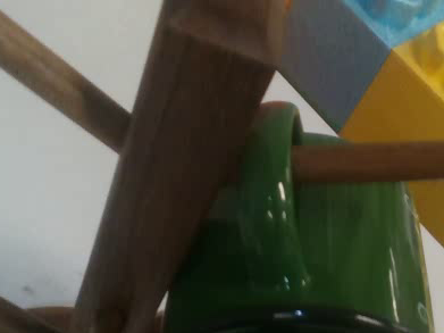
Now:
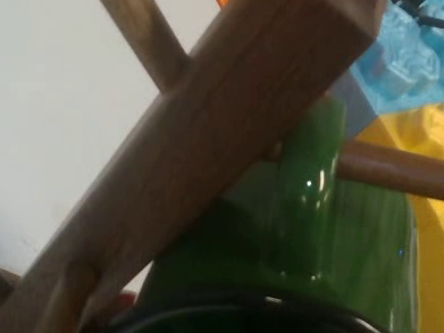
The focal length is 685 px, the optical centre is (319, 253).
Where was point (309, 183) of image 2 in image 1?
[270, 198]
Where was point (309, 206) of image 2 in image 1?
[276, 219]
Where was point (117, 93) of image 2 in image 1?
hidden
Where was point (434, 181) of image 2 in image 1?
[388, 165]
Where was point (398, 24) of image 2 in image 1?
out of view
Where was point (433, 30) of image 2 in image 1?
out of view
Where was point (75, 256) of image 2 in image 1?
[98, 305]
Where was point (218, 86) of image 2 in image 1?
[157, 140]
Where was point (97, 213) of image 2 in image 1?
[101, 266]
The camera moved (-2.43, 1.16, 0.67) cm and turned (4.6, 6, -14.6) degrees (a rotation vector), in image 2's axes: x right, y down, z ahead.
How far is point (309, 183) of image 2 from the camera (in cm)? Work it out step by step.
Match in image 1: (270, 198)
Lens distortion: small
With the camera's turn undone = (270, 198) rotated by (-4.6, -6, 14.6) degrees = (207, 232)
Shift in x = 207 − 309 = -102 px
Pixels from centre = 207 − 319 = -112 px
Depth = (focal length × move right − pixels from centre × move ahead) ÷ shift = (685 × (-2.43) − (-112) × 0.67) ÷ (-102) = (-1664.55 − (-75.04)) ÷ (-102) = -1589.51 ÷ (-102) = 15.6 cm
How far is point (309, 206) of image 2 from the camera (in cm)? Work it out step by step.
Match in image 1: (276, 219)
Lens distortion: small
With the camera's turn undone = (276, 219) rotated by (-4.6, -6, 14.6) degrees = (207, 254)
Shift in x = 207 − 309 = -102 px
Pixels from centre = 207 − 319 = -112 px
Depth = (focal length × move right − pixels from centre × move ahead) ÷ shift = (685 × (-2.43) − (-112) × 0.67) ÷ (-102) = (-1664.55 − (-75.04)) ÷ (-102) = -1589.51 ÷ (-102) = 15.6 cm
